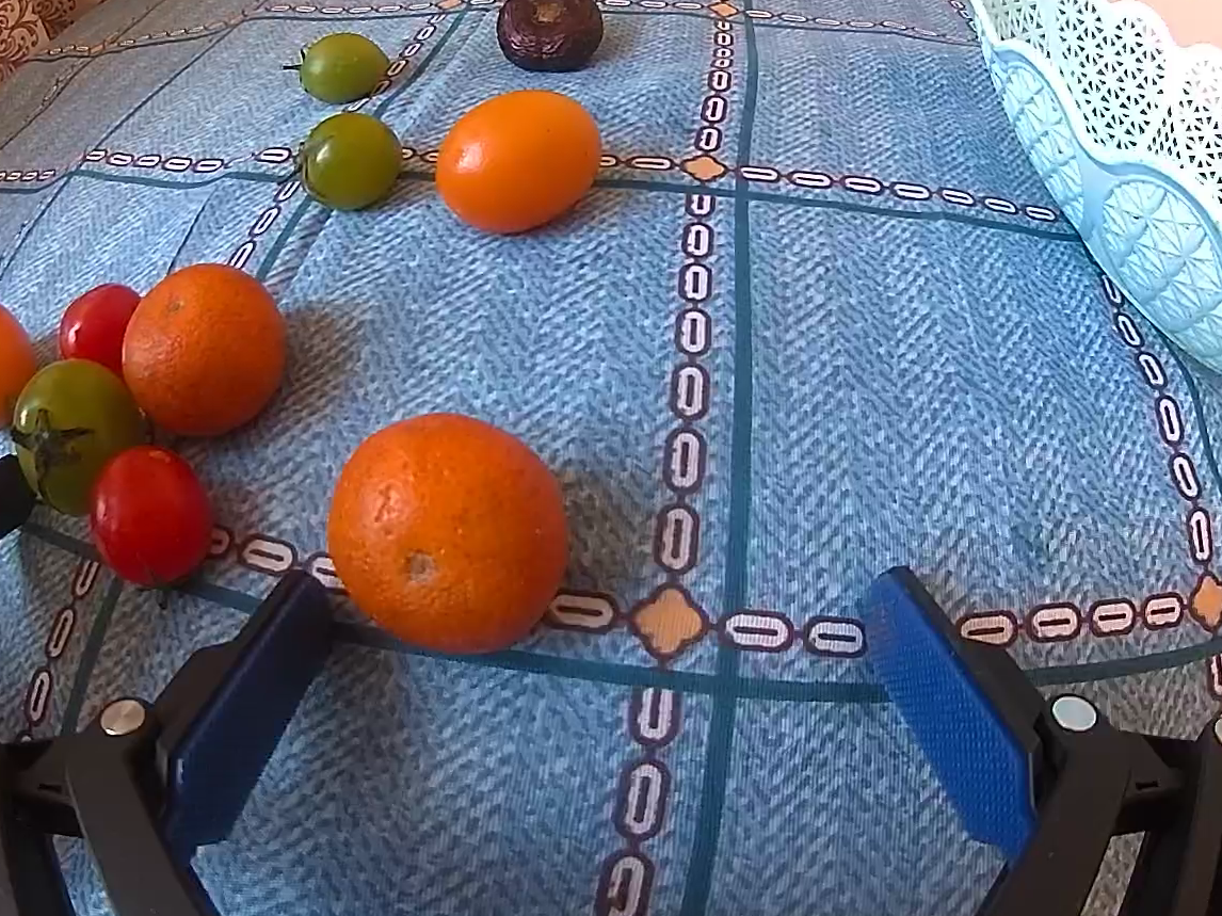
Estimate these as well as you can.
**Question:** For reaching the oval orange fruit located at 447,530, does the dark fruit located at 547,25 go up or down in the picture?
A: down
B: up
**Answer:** A

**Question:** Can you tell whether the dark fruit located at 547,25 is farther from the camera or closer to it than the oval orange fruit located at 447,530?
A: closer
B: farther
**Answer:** B

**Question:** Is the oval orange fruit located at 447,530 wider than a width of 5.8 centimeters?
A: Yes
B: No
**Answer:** B

